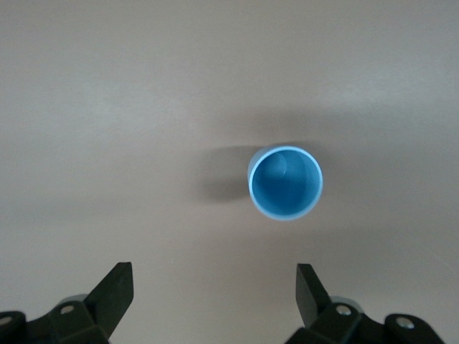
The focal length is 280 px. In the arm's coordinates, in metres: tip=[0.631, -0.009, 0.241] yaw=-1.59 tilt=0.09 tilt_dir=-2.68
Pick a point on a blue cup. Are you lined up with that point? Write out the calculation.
Blue cup: pixel (285, 182)
Going straight down, the gripper lands at: (217, 191)
Gap right in the picture ≈ 0.093 m
Gap up in the picture ≈ 0.015 m
Picture right, in the arm's axes = (cos(yaw), sin(yaw)) = (cos(-1.59), sin(-1.59)) = (-0.019, -1.000)
Picture up, in the arm's axes = (-sin(yaw), cos(yaw)) = (1.000, -0.019)
Move = gap right × picture right + gap up × picture up = 0.093 × (-0.019, -1.000) + 0.015 × (1.000, -0.019) = (0.013, -0.093) m
New position = tip + move = (0.631, -0.009) + (0.013, -0.093) = (0.644, -0.102) m
Length of the move = √(0.013² + (-0.093)²) = 0.094 m
Lined up (within 0.02 m)? 0.094 ≥ 0.02, so no
